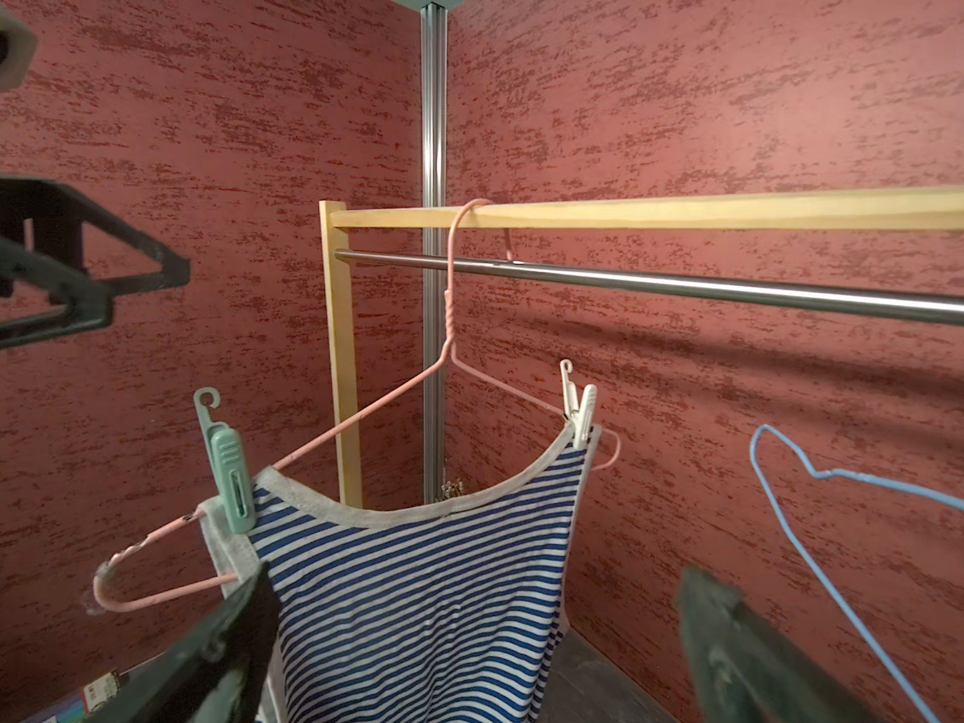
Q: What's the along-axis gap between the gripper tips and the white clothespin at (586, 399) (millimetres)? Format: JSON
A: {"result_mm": 254}
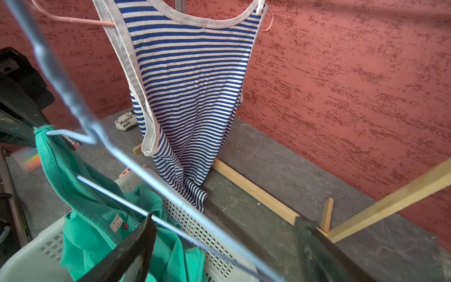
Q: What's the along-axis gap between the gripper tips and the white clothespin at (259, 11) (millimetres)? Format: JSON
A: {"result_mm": 339}
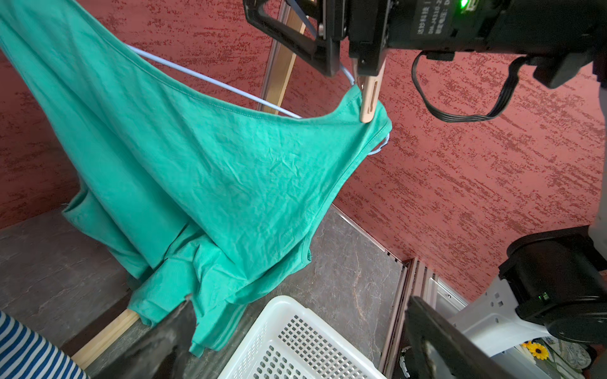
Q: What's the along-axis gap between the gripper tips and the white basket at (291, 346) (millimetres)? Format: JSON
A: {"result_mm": 172}
